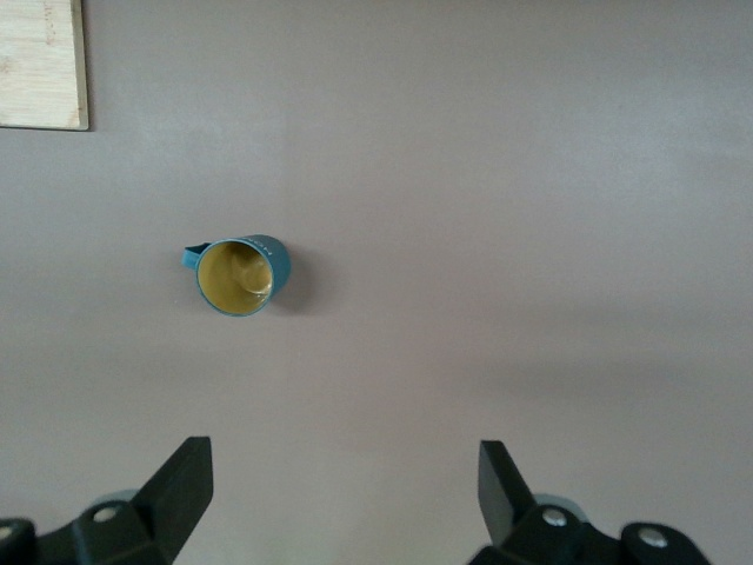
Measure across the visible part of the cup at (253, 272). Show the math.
Actual size ≈ 10.5 cm
Endpoints: (198, 285), (289, 265)
Size in the image = √((289 - 198)² + (285 - 265)²) = 93 px
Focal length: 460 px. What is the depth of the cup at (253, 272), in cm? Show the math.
Distance from the camera = focal length · actual size / size in the image = 460 · 10.5 / 93 = 51.9 cm
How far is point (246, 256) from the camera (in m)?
0.558
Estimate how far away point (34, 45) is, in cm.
51.4
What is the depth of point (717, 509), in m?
0.606
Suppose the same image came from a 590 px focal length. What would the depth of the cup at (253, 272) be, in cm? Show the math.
Distance from the camera = focal length · actual size / size in the image = 590 · 10.5 / 93 = 66.6 cm
